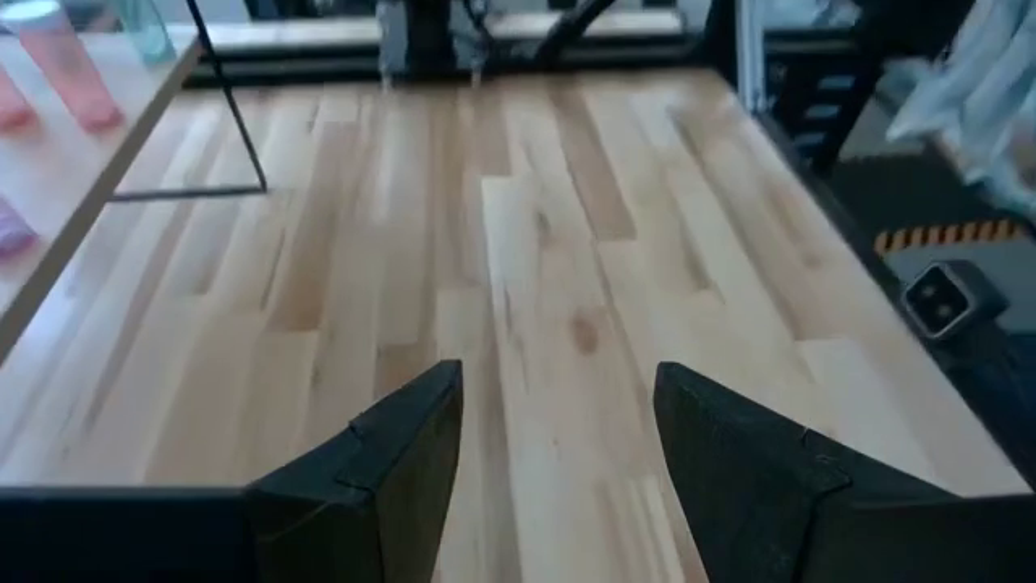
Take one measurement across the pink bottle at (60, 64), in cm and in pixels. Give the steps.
Physical size ≈ 2.5 cm
Edges: (46, 76), (83, 47)
Apparent size = √((83 - 46)² + (76 - 47)²) = 47 px
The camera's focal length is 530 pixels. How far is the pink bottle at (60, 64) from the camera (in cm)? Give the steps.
Depth = focal length · physical size / apparent size = 530 · 2.5 / 47 = 28.2 cm
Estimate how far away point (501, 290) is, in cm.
42.2
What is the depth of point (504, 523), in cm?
30.6
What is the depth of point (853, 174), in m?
1.991
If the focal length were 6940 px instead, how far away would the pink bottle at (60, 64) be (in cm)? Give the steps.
Depth = focal length · physical size / apparent size = 6940 · 2.5 / 47 = 369.1 cm
